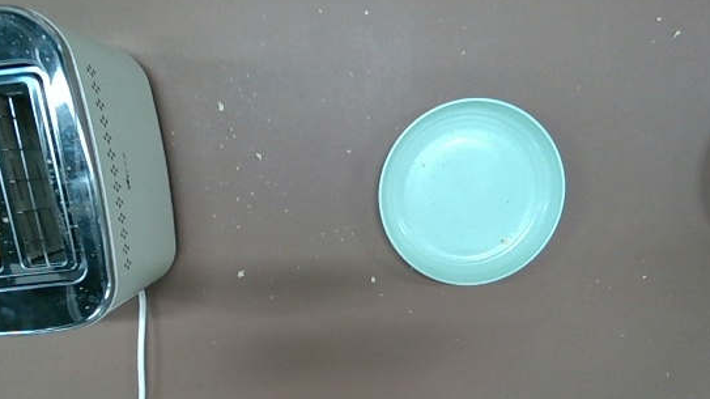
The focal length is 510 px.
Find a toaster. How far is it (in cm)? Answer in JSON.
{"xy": [56, 107], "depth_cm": 37.1}
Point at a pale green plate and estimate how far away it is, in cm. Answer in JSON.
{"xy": [471, 195], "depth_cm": 55.7}
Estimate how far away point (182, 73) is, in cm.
53.7
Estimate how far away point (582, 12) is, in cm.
52.1
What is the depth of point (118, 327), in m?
0.598
